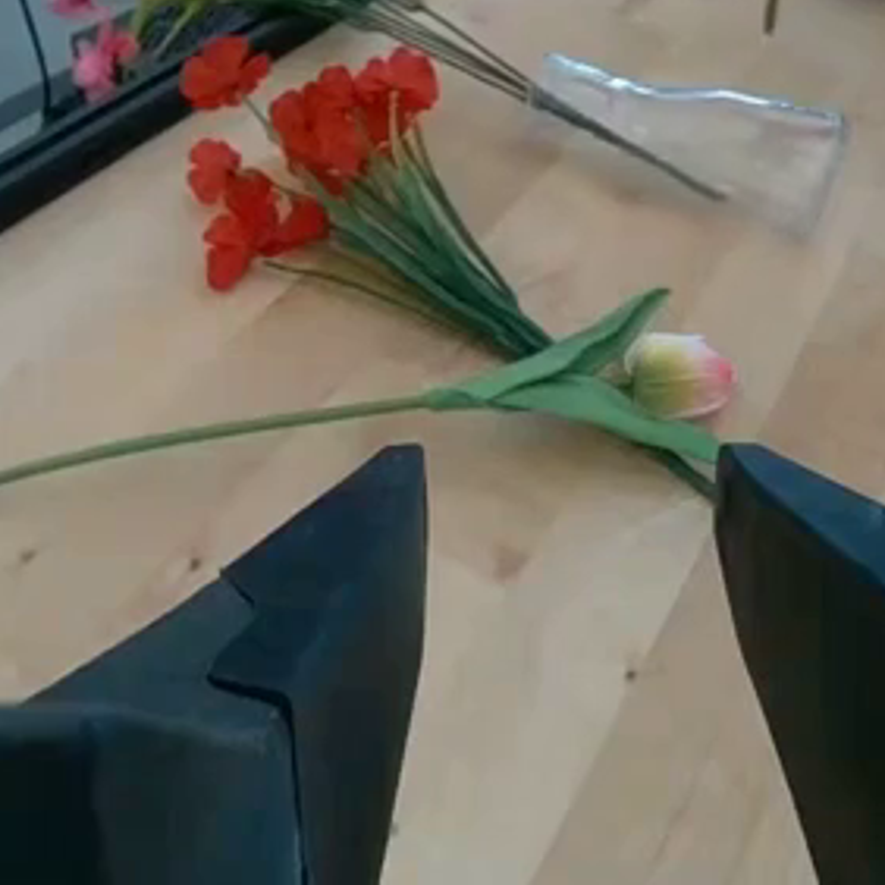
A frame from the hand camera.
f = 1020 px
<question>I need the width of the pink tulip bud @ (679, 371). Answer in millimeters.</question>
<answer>39</answer>
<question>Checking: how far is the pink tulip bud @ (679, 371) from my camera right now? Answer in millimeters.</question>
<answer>363</answer>
